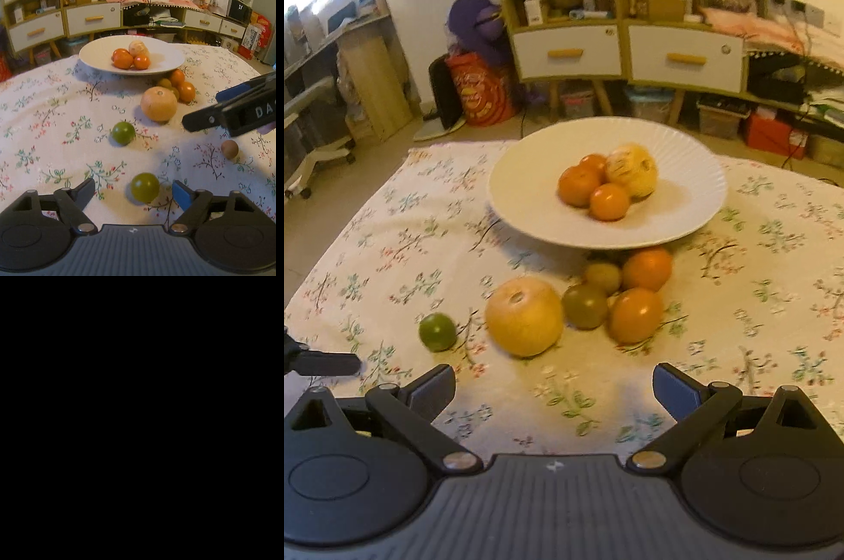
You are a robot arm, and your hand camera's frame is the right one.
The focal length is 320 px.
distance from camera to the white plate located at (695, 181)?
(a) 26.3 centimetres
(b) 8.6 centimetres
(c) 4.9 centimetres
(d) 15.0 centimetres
(a)

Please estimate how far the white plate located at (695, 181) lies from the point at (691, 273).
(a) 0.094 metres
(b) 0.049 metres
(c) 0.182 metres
(a)

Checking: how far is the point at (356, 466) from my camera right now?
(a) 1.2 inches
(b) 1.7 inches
(b)

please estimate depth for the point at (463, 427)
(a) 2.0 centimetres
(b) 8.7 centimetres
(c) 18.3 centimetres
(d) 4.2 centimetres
(c)

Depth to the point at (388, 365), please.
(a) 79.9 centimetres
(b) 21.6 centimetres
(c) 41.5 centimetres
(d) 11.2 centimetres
(b)

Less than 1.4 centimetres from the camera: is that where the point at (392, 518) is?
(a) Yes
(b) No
(b)

